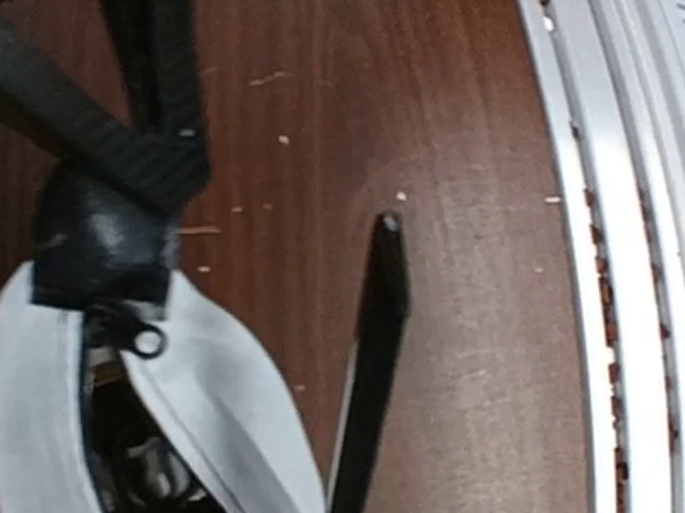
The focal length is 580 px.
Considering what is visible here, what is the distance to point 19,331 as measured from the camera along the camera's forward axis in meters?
0.113

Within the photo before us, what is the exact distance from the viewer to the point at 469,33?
0.262 metres

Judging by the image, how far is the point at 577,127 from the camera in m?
0.256

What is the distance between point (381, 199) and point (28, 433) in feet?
0.547

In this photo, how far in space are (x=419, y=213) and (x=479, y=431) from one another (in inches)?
3.65

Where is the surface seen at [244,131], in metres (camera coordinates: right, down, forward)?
(-0.042, -0.054, 0.244)

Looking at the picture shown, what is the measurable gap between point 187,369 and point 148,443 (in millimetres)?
19

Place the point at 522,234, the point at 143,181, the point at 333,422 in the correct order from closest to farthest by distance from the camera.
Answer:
the point at 143,181
the point at 333,422
the point at 522,234

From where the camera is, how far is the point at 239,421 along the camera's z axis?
12.2 centimetres

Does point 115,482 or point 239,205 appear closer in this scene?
point 115,482

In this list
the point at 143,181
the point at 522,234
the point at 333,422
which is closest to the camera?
the point at 143,181

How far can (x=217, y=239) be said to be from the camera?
9.14 inches

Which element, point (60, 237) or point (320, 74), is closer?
point (60, 237)

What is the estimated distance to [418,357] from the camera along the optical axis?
0.741 feet

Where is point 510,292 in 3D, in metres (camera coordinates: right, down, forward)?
(0.070, 0.015, 0.234)

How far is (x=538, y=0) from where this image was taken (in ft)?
0.891

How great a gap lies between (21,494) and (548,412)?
0.196 m

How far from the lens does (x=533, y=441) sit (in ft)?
0.724

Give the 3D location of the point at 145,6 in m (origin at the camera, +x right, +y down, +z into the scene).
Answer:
(-0.038, -0.049, 0.100)

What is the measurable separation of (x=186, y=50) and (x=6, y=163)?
0.180 metres

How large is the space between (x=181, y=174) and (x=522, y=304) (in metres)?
0.165

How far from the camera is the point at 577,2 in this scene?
272mm
